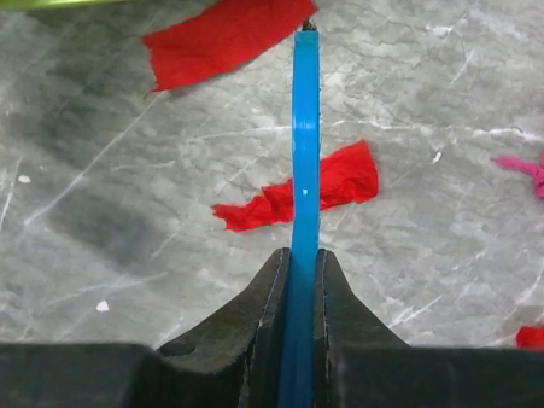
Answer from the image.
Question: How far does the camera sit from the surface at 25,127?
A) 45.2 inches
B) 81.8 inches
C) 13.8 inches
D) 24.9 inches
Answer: C

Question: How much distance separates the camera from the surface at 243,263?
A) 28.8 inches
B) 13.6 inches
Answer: B

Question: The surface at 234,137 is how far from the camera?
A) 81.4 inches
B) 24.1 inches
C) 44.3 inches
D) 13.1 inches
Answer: D

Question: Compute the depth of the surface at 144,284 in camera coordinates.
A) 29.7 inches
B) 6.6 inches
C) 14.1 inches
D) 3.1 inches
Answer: C

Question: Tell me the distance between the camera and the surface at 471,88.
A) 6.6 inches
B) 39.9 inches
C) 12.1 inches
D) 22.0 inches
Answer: C

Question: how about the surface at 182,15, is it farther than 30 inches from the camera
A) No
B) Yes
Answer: A

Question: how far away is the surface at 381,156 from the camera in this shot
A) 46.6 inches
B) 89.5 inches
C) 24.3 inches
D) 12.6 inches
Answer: D

